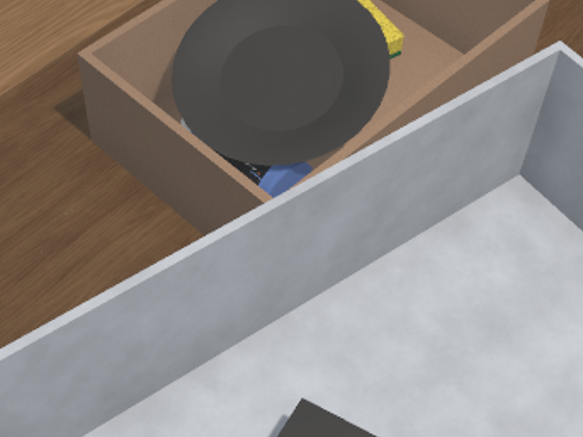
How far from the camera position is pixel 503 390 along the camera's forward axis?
3.033 feet

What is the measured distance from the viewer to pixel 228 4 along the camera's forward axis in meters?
1.058

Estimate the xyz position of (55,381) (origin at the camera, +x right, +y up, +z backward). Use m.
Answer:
(-0.178, -0.123, -0.795)

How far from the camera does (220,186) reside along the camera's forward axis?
3.062ft

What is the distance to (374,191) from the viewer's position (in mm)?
909

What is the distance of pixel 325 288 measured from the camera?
3.207ft

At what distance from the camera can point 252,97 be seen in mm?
1023

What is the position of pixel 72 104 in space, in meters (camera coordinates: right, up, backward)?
(-0.230, 0.119, -1.116)

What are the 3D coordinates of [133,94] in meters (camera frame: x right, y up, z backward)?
(-0.143, 0.112, -0.963)

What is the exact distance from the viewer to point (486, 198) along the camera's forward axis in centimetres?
105.6

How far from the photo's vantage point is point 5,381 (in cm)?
75.4

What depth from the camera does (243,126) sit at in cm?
100.8
